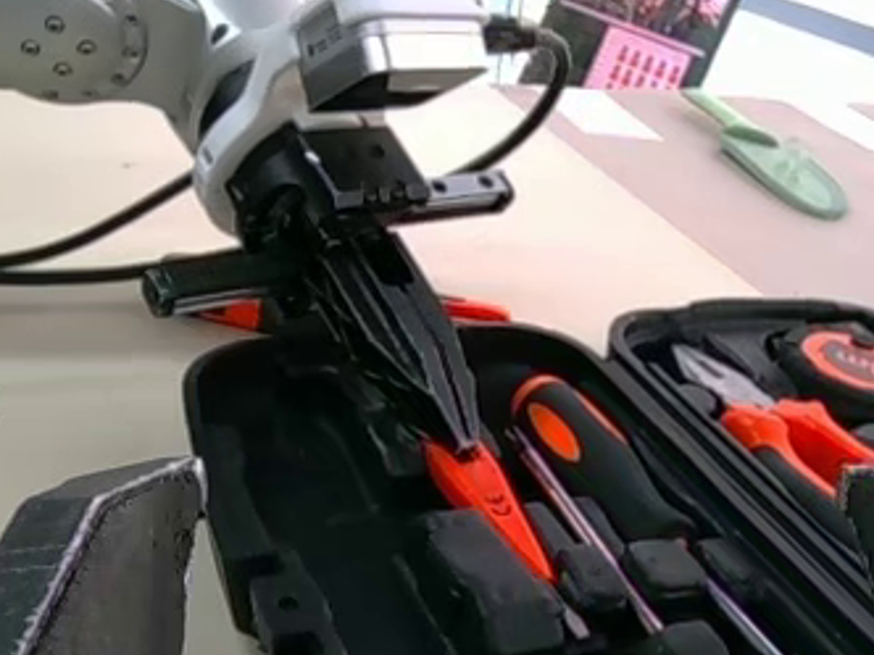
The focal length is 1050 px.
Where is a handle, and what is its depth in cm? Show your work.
Location: (588, 453)
Endpoints: (572, 493), (624, 441)
Span in the image = sqrt((624 - 572)^2 + (493 - 441)^2) = 74 px
True span ≈ 2.3 cm
Distance from the camera = focal length * true span / span in the image = 1050 * 2.3 / 74 = 32.6 cm
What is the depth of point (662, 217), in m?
0.60
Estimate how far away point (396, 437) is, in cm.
30.5
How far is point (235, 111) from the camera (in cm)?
30.9
